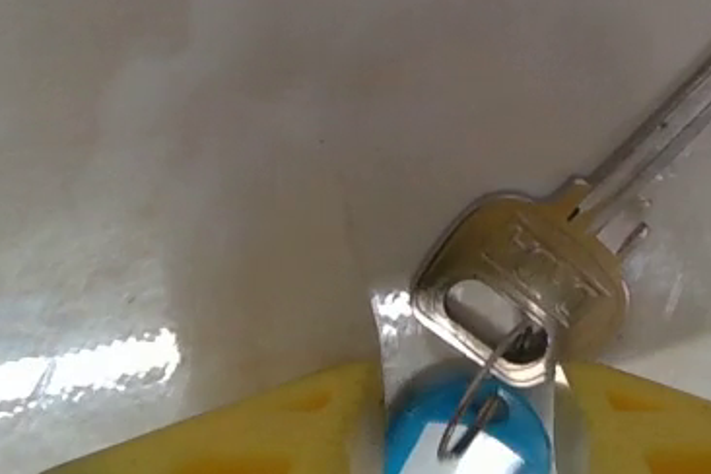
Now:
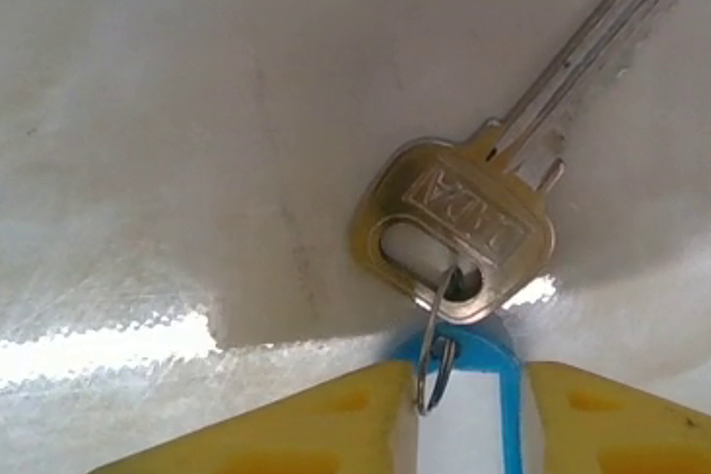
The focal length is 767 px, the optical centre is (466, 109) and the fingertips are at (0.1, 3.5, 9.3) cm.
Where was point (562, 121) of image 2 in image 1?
[650, 184]
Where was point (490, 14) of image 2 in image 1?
[575, 91]
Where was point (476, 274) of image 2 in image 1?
[542, 336]
